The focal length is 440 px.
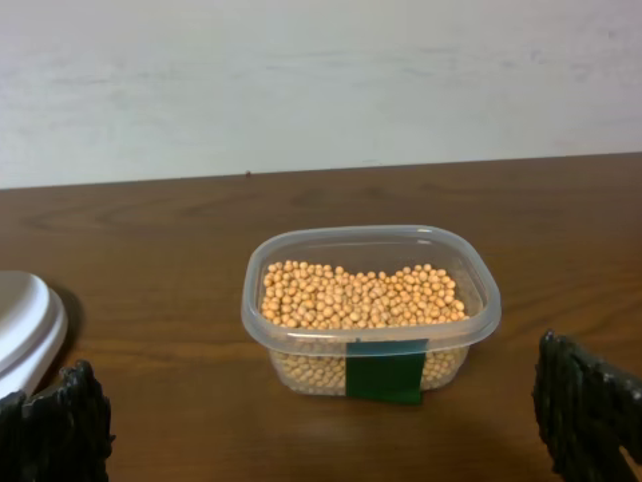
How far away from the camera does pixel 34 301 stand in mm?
327

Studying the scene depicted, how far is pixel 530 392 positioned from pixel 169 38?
55.5 centimetres

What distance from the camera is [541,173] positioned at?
590 millimetres

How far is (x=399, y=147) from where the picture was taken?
0.607 m

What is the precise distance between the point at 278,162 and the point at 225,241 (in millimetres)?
184

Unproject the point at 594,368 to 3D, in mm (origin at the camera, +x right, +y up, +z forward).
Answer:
(49, -23, 79)

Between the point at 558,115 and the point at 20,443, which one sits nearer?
the point at 20,443

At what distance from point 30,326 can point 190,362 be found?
11.8 cm

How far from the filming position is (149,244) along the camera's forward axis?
46.5 centimetres

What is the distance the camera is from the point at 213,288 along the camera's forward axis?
39.8cm

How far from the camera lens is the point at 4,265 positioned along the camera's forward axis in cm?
43.6

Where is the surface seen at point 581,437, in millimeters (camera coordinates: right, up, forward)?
(46, -34, 77)

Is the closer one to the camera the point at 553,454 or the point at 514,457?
the point at 553,454

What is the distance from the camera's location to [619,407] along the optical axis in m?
0.072

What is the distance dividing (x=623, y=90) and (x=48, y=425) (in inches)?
28.25

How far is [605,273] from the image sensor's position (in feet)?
1.317

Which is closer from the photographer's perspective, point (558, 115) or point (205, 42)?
point (205, 42)
